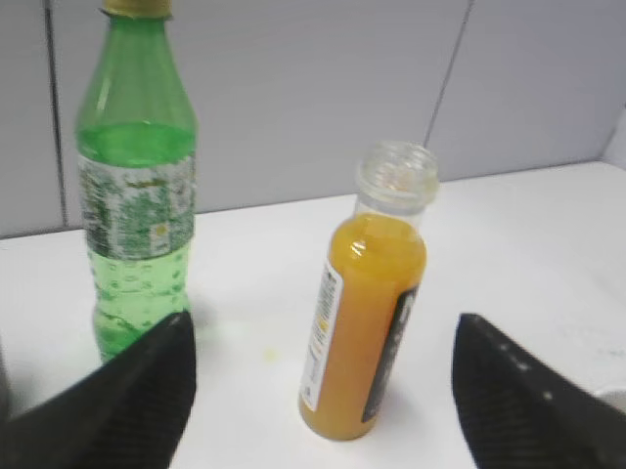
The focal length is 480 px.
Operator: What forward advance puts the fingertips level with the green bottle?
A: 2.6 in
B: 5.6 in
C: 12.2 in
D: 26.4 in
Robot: B
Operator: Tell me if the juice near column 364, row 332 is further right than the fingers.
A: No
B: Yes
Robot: B
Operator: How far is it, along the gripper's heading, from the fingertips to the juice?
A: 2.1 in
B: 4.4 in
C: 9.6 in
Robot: B
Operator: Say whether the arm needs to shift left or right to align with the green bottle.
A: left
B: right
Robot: A
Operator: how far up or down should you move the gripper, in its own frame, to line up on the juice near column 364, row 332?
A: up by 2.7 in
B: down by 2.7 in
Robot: B
